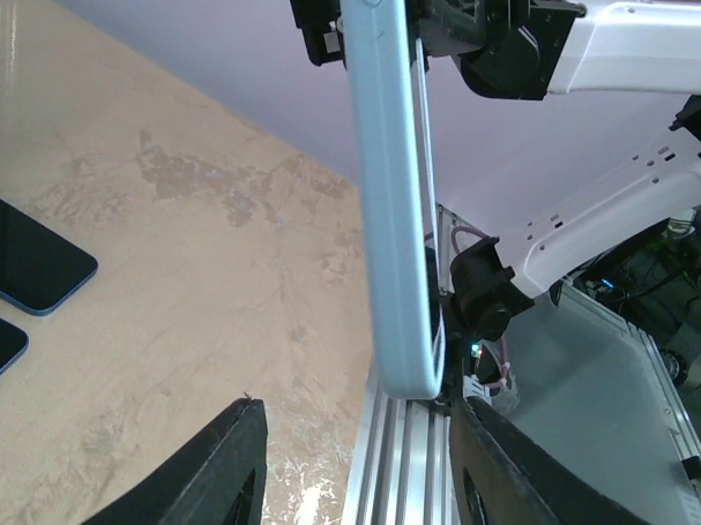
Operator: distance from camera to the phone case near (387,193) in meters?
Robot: 0.088 m.
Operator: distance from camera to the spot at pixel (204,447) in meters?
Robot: 0.071 m.
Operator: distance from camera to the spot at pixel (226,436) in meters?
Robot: 0.075 m.
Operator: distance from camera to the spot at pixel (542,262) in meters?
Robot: 0.443 m.
